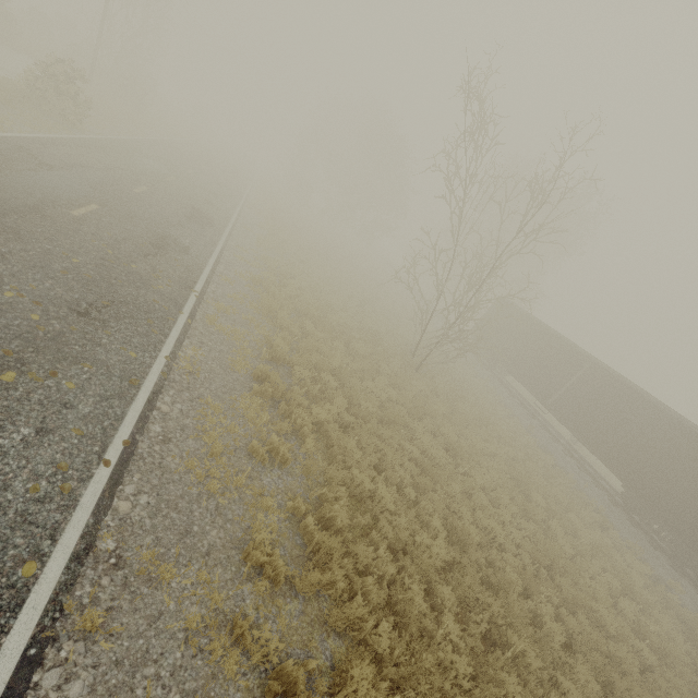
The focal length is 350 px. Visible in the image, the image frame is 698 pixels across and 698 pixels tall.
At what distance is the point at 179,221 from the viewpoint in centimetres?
1420

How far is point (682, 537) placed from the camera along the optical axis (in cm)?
1388

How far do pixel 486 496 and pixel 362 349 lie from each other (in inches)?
268

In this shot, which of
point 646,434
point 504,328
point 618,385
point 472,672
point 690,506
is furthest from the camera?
point 504,328

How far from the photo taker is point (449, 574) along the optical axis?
7152 millimetres

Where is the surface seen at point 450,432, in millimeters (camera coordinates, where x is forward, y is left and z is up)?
(12250, -3579, -2929)

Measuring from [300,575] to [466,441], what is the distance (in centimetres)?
988

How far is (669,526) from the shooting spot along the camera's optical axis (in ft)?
47.0

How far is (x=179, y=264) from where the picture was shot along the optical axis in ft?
36.5

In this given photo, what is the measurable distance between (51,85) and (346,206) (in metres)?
28.5

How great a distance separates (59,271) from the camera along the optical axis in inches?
291

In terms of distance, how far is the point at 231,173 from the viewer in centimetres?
3350

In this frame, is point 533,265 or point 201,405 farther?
point 533,265

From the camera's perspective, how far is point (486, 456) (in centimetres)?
1363

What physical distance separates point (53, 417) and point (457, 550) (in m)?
8.11

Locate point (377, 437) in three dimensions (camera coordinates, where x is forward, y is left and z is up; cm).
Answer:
(972, -80, -248)

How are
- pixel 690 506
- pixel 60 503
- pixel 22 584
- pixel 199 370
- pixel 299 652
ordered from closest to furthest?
pixel 22 584 < pixel 60 503 < pixel 299 652 < pixel 199 370 < pixel 690 506

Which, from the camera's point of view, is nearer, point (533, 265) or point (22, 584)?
point (22, 584)

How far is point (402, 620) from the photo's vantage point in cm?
555

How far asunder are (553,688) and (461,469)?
5255 mm

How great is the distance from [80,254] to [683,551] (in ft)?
76.0

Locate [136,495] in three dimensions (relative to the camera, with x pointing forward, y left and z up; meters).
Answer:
(4.89, 2.97, -2.06)

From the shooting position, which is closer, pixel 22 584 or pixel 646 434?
pixel 22 584
